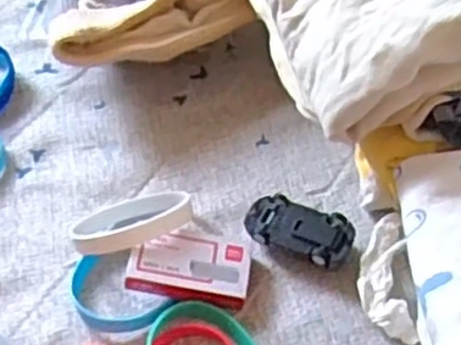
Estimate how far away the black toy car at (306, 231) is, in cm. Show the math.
Edge pixels: (246, 213), (352, 248)
Real span ≈ 6.6 cm
Span in the image = √((352 − 246)² + (248 − 213)²) = 112 px
Focal length ≈ 800 px
Depth = focal length × real span ÷ span in the image = 800 × 6.6 ÷ 112 = 47.1 cm
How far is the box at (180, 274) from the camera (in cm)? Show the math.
Edge pixels: (129, 255), (250, 278)
Real span ≈ 7.0 cm
Span in the image = √((250 − 129)² + (278 − 255)²) = 123 px
Depth = focal length × real span ÷ span in the image = 800 × 7.0 ÷ 123 = 45.5 cm
